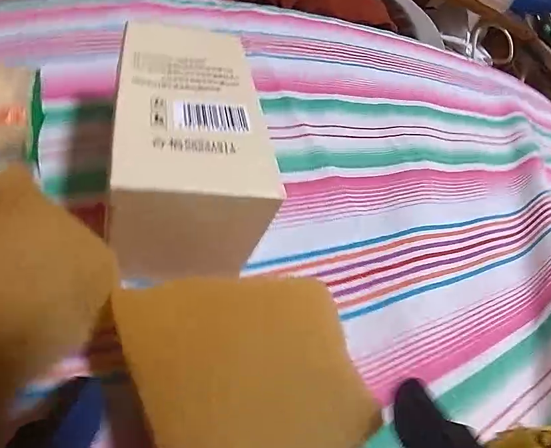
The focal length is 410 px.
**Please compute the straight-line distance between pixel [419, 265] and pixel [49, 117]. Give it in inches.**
~7.5 inches

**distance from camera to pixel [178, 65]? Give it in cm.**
~13.9 centimeters

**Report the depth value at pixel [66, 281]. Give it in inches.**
~3.6 inches

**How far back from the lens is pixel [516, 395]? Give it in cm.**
~16.4 centimeters

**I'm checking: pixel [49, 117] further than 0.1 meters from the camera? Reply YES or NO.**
YES

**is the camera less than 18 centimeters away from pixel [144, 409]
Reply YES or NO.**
YES

